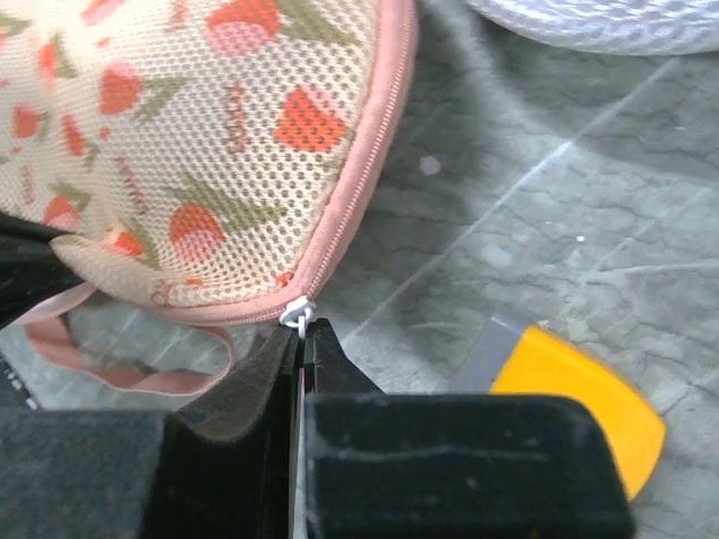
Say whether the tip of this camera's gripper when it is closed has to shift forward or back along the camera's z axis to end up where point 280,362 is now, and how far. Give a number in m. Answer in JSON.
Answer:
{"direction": "back", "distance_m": 0.047}

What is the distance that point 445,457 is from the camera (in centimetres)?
3.2

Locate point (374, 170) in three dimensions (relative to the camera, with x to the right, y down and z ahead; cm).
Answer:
(0.4, -2.8, 14.0)

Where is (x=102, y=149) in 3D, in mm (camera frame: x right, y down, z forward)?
(-98, -46, 179)

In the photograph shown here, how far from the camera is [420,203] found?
0.579 ft

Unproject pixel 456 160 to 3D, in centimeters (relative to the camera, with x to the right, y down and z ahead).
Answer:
(3.3, -3.8, 17.1)

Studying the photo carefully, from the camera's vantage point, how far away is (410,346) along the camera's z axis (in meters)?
0.175

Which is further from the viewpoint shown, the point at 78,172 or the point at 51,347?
the point at 51,347

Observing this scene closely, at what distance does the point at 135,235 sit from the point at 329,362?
0.106 metres

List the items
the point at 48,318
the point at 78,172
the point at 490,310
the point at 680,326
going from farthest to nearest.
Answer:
the point at 48,318
the point at 78,172
the point at 490,310
the point at 680,326

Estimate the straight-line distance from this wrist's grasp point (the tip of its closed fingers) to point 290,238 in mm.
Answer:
28

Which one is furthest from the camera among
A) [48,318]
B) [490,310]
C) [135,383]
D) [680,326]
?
[48,318]

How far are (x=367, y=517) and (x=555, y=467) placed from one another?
12 millimetres

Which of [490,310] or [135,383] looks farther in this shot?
[135,383]

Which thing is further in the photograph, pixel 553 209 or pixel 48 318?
pixel 48 318

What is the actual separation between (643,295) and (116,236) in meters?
0.176

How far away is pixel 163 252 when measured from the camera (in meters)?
0.162

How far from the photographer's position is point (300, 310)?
13.1 cm

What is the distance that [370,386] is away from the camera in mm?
91

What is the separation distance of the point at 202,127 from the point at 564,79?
11.7 cm

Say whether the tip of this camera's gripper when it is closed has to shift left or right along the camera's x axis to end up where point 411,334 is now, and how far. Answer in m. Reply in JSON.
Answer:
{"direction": "right", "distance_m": 0.034}

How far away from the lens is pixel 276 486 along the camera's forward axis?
6.6 centimetres

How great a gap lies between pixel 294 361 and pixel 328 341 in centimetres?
1.4

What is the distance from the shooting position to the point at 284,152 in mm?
145

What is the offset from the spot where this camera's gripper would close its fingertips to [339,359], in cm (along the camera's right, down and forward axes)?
(1.2, 0.1, -4.5)

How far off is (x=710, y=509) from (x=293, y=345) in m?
0.119

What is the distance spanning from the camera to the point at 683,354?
139mm
